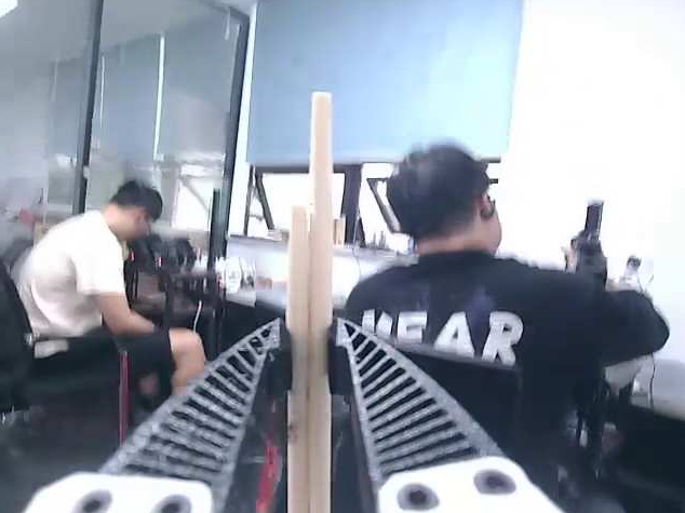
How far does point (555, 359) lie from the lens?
0.67 m

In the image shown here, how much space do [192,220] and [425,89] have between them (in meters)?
1.64

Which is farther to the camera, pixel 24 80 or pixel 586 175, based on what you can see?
pixel 24 80

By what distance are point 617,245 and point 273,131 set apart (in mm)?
1953

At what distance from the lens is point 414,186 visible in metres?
0.79

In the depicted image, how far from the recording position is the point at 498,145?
2.15 meters

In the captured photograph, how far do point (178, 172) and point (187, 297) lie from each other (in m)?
1.18

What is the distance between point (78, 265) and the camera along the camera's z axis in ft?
5.36

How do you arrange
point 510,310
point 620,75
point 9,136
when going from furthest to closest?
point 9,136
point 620,75
point 510,310

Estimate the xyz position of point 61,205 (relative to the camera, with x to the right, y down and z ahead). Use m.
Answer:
(-1.548, -0.279, 2.727)

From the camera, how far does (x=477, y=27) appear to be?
224.3cm

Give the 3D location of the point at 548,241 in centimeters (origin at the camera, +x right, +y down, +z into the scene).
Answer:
(84.0, -6.2, 197.5)

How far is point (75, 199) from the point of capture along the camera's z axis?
105.53 inches

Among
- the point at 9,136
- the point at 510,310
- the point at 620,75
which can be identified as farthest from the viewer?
the point at 9,136

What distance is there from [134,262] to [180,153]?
1210 mm

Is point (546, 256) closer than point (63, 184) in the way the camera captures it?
Yes

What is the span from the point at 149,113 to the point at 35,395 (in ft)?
6.28

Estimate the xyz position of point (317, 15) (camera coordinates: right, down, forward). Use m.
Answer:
(-0.143, -1.367, 2.781)

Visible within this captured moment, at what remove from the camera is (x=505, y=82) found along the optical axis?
2149 millimetres

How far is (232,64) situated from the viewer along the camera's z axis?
3.11 m

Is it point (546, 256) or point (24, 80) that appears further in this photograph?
point (24, 80)

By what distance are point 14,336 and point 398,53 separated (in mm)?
2038

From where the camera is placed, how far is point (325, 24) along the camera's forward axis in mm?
2739
